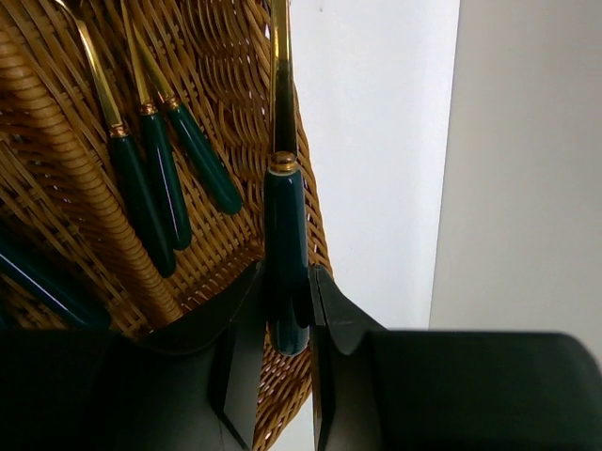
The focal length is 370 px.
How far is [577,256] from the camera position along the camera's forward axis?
1.620 ft

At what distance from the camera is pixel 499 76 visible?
43.9 cm

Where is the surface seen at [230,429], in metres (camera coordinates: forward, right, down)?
(0.069, -0.013, 0.038)

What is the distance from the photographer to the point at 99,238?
159mm

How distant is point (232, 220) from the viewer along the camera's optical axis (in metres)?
0.252

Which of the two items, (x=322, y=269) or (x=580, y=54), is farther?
(x=580, y=54)

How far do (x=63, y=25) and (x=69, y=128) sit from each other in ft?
0.210

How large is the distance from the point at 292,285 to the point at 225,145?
0.430 feet

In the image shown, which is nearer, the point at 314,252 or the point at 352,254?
the point at 314,252

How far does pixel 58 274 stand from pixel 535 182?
1.728 feet

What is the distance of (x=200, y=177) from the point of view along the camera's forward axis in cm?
21.5

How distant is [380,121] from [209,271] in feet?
0.754

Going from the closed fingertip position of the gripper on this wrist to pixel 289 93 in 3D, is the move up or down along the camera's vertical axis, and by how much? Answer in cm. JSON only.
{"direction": "up", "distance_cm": 5.2}

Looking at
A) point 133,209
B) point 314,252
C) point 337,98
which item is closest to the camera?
point 133,209

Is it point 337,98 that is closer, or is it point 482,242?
point 337,98

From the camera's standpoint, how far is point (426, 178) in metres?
0.508

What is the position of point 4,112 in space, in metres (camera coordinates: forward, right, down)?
(0.125, -0.102, -0.040)

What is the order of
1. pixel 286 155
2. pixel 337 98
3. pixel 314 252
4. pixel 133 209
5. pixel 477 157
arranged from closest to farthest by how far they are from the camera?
pixel 286 155 → pixel 133 209 → pixel 314 252 → pixel 337 98 → pixel 477 157

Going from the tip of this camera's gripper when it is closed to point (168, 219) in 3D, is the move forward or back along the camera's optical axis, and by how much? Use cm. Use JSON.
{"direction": "forward", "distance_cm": 4.7}

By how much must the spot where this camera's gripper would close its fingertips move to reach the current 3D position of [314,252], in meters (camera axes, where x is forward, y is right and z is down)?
(0.095, 0.015, -0.001)

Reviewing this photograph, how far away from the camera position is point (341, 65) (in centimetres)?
29.5

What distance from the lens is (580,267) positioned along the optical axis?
0.499 m

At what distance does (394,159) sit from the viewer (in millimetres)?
418

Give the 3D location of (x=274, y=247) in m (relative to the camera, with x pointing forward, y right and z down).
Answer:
(0.114, -0.008, 0.006)

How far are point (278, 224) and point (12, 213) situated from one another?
0.407 ft

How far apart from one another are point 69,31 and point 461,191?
1.755ft

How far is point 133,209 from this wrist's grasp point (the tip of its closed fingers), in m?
0.089
